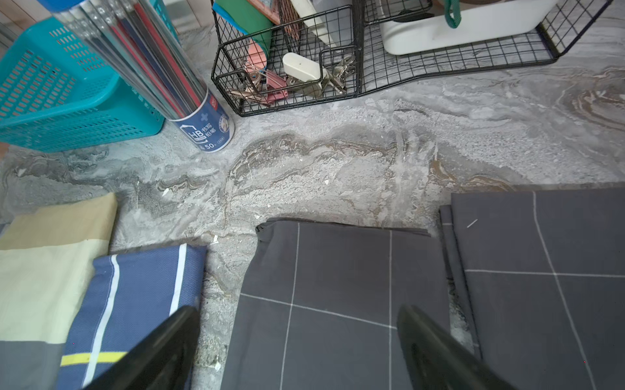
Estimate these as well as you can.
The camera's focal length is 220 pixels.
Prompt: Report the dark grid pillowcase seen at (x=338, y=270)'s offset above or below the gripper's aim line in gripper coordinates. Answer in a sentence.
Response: The TCP, moving up or down in the end effector's frame to center on the dark grid pillowcase seen at (x=338, y=270), needs to go 0.070m down.

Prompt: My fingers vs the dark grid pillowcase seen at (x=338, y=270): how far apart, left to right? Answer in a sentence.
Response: The TCP must translate sideways to align with the dark grid pillowcase seen at (x=338, y=270), by 0.032m to the right.

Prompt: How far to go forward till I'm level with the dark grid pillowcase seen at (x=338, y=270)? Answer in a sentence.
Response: The approach-axis offset between the TCP and the dark grid pillowcase seen at (x=338, y=270) is 0.097m.

